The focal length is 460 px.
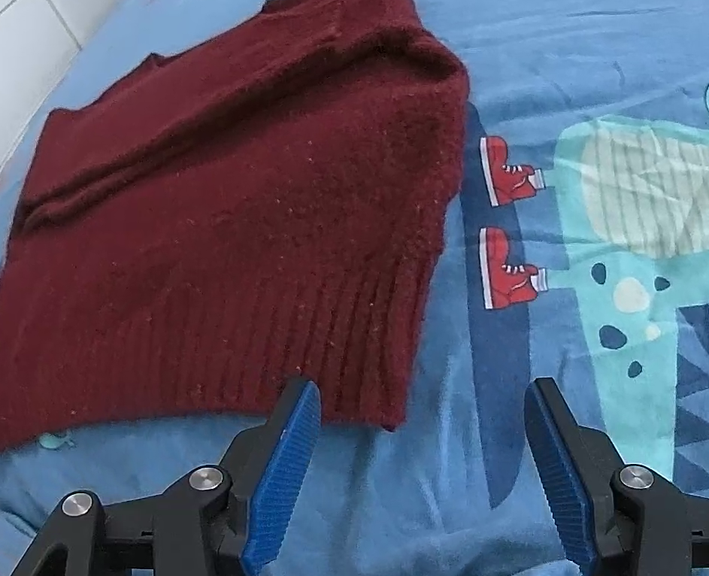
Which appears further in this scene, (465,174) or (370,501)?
(465,174)

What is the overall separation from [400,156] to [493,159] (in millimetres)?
52

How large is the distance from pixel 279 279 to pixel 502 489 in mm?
155

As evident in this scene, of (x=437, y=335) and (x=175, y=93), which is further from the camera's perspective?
(x=175, y=93)

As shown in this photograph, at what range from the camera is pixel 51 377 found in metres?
0.291

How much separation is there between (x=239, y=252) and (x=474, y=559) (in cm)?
20.3

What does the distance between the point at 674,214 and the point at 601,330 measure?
0.254 feet

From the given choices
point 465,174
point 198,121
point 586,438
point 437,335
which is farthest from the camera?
point 198,121

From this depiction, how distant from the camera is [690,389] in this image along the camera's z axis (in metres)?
0.155

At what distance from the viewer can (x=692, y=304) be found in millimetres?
170

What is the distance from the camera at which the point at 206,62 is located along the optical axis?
1.288 feet

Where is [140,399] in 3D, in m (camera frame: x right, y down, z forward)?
(-0.128, 0.066, 0.250)

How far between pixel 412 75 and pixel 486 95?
5.5 cm

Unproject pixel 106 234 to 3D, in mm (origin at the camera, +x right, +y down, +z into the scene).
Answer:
(-203, -40, 337)

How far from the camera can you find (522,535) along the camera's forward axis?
15.7 centimetres

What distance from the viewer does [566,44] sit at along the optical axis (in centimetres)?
27.6

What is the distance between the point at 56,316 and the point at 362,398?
280 mm

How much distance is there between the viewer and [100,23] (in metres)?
1.314

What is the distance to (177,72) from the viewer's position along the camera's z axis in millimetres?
409

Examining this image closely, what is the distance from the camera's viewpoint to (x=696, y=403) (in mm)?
152

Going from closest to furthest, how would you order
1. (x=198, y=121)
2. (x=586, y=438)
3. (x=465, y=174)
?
(x=586, y=438), (x=465, y=174), (x=198, y=121)

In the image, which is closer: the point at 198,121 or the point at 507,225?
the point at 507,225

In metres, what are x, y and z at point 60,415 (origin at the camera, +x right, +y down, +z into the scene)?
(-0.213, 0.091, 0.274)
